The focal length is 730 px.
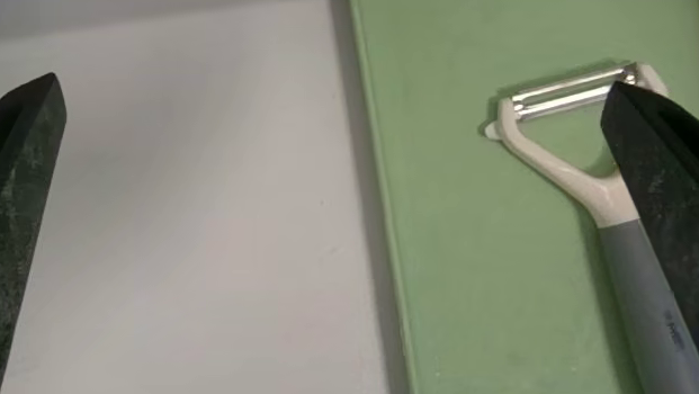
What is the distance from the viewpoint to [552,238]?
294 millimetres

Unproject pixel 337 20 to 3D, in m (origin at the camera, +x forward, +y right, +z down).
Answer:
(0.295, -0.005, -0.073)

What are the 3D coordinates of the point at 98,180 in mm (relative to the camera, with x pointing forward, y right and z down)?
(282, -100, -6)

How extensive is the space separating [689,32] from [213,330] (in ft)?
0.740

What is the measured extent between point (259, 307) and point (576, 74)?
156 mm

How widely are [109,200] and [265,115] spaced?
71mm

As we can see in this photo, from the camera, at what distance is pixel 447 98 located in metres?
0.294

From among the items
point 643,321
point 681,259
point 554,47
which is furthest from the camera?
point 554,47

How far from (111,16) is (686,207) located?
24.4 centimetres

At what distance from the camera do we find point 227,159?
11.30 inches

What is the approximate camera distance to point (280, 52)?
11.49 inches

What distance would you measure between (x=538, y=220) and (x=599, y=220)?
0.072ft

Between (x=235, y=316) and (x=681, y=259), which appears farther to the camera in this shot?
(x=235, y=316)

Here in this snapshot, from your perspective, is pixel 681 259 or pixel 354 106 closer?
pixel 681 259

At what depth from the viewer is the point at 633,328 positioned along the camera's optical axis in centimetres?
28.0

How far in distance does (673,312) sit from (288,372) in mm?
141

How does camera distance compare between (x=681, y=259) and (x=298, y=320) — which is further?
(x=298, y=320)

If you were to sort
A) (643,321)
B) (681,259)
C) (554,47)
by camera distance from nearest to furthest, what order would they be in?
(681,259), (643,321), (554,47)

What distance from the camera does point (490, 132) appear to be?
292 millimetres

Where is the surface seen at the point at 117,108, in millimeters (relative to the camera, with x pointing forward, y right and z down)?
(285, -94, -36)

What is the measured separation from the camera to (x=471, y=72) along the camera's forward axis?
29.5cm

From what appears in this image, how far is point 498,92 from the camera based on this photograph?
11.64 inches

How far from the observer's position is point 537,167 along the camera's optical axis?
0.289 meters
